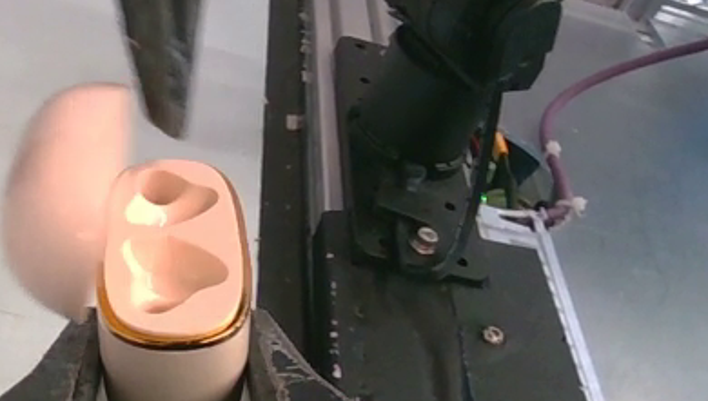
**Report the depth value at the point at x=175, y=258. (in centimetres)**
10.9 centimetres

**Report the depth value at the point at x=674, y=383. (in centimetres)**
40.3 centimetres

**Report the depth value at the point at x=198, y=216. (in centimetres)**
11.7 centimetres

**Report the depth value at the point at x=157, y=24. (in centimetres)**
12.1 centimetres

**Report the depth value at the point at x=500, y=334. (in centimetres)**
37.3 centimetres

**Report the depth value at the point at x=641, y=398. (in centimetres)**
38.7 centimetres

